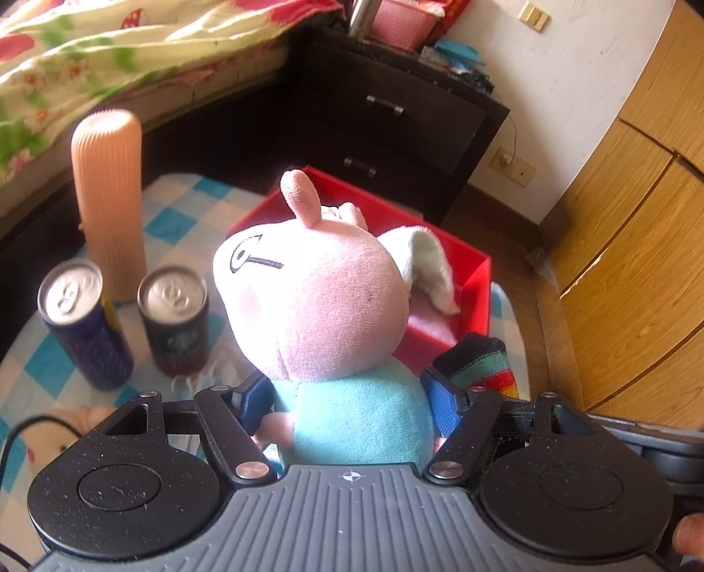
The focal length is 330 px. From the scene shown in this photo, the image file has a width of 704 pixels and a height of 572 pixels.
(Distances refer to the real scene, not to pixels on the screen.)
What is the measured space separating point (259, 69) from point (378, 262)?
711mm

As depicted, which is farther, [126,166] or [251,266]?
[126,166]

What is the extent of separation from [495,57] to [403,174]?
0.582m

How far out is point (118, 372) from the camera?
0.218 metres

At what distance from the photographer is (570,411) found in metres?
0.078

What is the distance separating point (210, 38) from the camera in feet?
1.295

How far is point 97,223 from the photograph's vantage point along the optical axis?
196 millimetres

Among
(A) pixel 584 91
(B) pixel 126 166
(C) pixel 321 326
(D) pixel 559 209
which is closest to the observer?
(C) pixel 321 326

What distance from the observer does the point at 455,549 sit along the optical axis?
0.040 m

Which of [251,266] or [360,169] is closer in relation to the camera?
[251,266]

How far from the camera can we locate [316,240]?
0.102 metres

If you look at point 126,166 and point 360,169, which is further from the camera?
point 360,169

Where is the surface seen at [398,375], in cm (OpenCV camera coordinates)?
(1.7, 2.8, 11.3)

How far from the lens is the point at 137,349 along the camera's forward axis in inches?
10.22

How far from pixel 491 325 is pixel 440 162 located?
488 millimetres

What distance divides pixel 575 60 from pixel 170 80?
117.6cm

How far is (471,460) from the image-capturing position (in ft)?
0.209

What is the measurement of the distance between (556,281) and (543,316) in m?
0.122

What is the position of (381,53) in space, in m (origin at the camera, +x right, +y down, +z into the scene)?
(0.071, -0.559, 0.603)

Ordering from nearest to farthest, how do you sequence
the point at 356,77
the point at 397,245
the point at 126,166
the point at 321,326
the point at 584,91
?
the point at 321,326, the point at 126,166, the point at 397,245, the point at 356,77, the point at 584,91

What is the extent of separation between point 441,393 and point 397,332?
2.7cm

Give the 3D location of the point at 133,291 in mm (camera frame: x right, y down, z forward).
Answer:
(-214, -6, 275)

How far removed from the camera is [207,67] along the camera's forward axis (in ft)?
1.317
